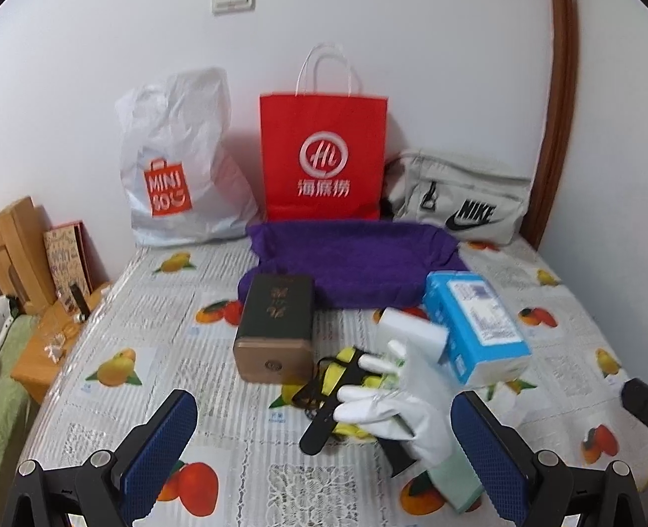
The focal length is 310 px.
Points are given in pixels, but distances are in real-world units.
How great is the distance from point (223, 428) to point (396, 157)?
1.864 feet

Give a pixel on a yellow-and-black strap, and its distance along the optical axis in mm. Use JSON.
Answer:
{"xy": [337, 383], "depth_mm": 284}

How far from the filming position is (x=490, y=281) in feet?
1.65

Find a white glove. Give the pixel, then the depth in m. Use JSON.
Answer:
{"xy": [397, 401], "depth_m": 0.223}

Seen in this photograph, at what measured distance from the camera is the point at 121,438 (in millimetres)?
230

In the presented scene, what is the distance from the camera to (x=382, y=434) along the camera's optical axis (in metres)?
0.23

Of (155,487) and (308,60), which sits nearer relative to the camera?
(155,487)

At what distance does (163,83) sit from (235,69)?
216mm

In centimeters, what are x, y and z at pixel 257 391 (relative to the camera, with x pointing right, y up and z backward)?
(-7.3, -13.6, -30.4)

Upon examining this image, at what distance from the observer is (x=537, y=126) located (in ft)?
2.05

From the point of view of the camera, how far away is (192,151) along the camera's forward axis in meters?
0.45

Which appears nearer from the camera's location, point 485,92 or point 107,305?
point 107,305

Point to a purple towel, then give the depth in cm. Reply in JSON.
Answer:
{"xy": [355, 259], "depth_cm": 53.0}

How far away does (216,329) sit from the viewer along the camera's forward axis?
37.9 cm

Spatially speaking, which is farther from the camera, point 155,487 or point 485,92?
point 485,92

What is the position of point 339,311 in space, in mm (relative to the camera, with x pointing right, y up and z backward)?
(21, -65, -417)

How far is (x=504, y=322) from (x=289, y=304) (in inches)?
10.33

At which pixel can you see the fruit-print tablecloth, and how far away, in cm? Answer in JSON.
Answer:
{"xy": [210, 373], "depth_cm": 31.9}

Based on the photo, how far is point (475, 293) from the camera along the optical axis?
0.37 metres

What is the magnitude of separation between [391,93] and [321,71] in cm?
15.9

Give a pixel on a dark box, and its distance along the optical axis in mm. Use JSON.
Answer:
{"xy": [275, 326], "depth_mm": 302}

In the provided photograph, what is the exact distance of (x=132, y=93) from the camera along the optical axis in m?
0.39
